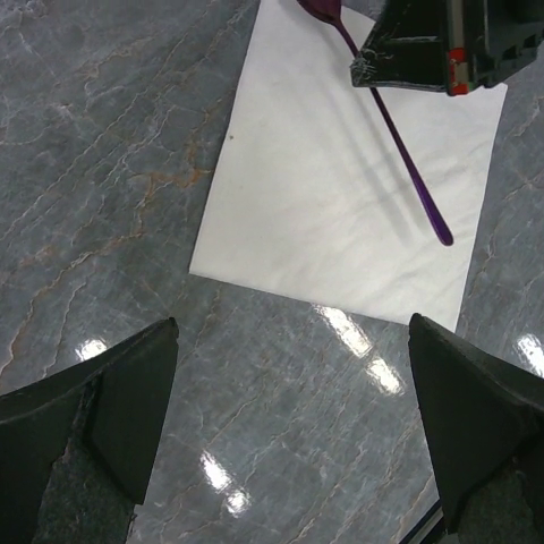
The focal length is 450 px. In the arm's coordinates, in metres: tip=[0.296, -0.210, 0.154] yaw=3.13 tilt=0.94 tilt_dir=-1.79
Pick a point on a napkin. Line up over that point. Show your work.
Napkin: pixel (316, 220)
Spot straight below the gripper: (233, 310)
Gap right in the image ~ 0.056 m
Gap up in the image ~ 0.060 m
Image right, in the arm's axes = (cos(yaw), sin(yaw)) = (cos(3.13), sin(3.13)) = (-1.000, 0.012)
Image up, in the arm's axes = (-sin(yaw), cos(yaw)) = (-0.012, -1.000)
Move = gap right * image right + gap up * image up = 0.056 * (-1.000, 0.012) + 0.060 * (-0.012, -1.000) = (-0.057, -0.059) m
New position = tip + move = (0.296, -0.210) + (-0.057, -0.059) = (0.239, -0.269) m
Distance to move = sqrt((-0.057)**2 + (-0.059)**2) = 0.082 m
Lined up to begin with (within 0.02 m)? 0.082 >= 0.02, so no
